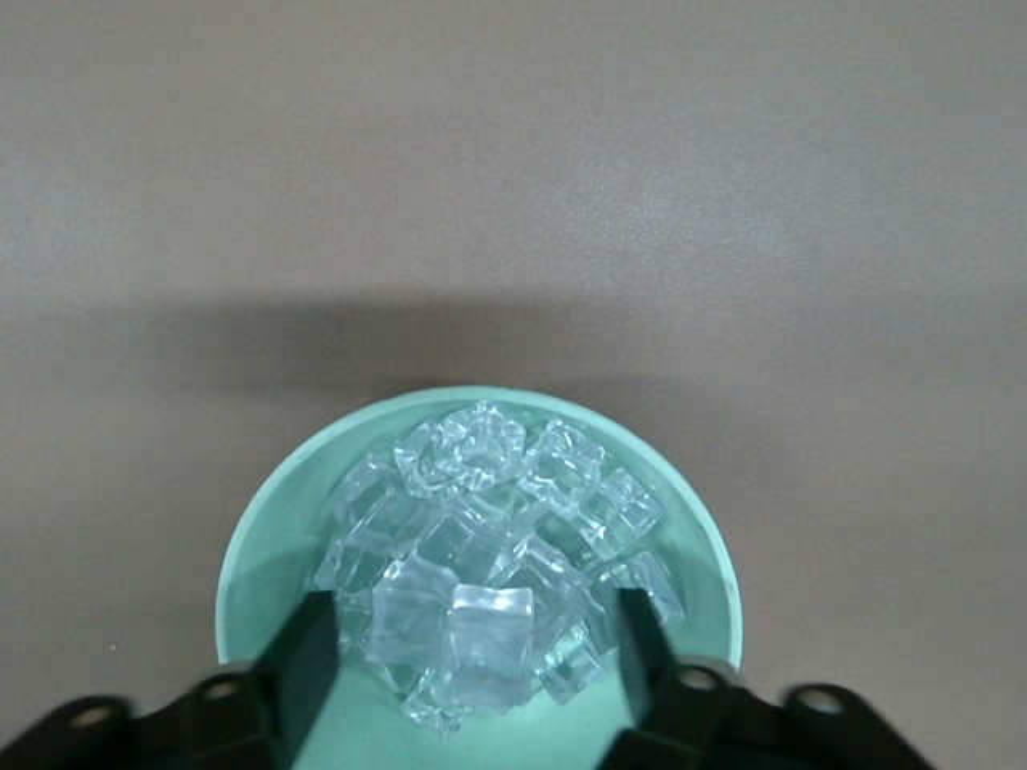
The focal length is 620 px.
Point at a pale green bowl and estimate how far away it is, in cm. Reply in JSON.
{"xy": [280, 541], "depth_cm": 17.0}
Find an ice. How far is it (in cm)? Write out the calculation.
Location: (487, 640)
Edges: (482, 705), (491, 590)
Size in pixels = √((491 - 482)² + (705 - 590)²) = 115 px
Physical size ≈ 3.5 cm
Distance = focal length × physical size / size in pixels = 620 × 3.5 / 115 = 18.9 cm
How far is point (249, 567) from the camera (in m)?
0.16
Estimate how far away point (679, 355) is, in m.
0.20
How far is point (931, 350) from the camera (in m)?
0.19
